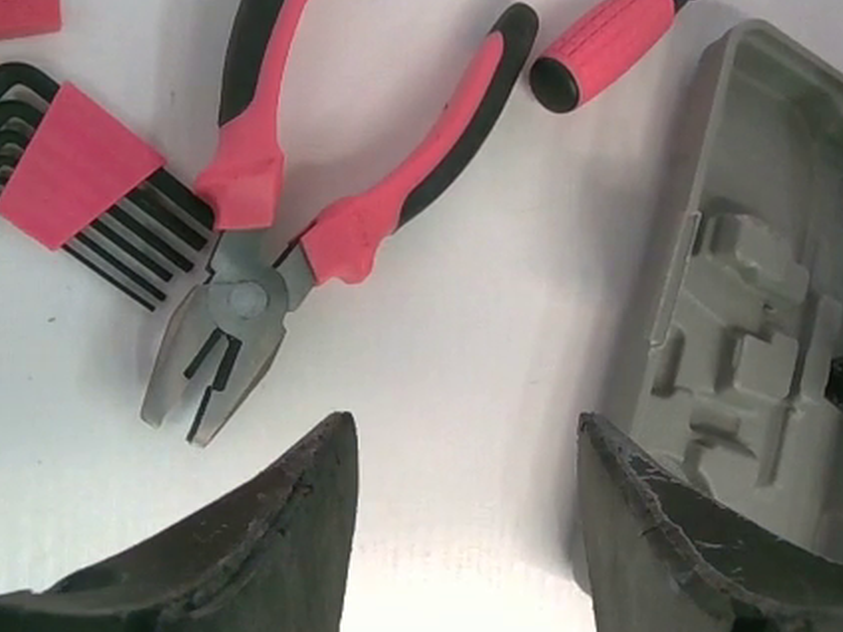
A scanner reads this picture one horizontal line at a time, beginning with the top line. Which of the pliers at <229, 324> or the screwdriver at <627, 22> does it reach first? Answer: the screwdriver
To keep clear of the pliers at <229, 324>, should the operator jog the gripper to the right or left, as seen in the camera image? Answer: right
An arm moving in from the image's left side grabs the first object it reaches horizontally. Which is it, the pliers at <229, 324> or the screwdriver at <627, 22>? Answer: the pliers
